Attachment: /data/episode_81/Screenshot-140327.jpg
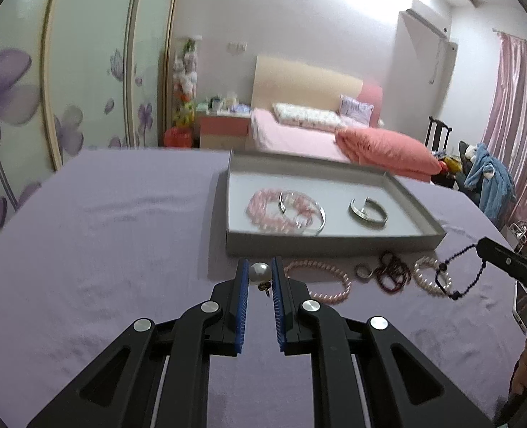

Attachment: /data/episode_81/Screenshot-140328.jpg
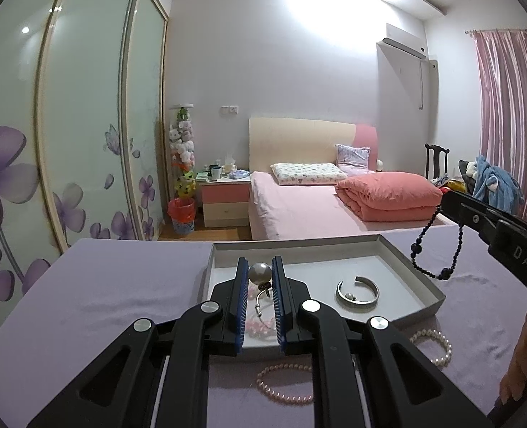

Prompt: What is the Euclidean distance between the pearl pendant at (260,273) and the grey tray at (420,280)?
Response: 30.8 cm

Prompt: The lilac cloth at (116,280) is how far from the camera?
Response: 30.0 cm

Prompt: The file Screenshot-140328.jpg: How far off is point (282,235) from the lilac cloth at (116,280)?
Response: 86.9 cm

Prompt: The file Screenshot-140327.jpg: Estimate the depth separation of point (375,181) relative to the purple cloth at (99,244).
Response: 22.3 cm

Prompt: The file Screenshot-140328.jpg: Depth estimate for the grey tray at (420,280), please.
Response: 27.9 cm

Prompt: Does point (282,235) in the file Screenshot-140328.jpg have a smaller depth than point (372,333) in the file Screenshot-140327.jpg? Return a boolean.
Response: false

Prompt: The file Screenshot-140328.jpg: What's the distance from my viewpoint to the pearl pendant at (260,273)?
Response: 12.0 cm

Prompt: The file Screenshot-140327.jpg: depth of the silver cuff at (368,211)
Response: 33.2 cm

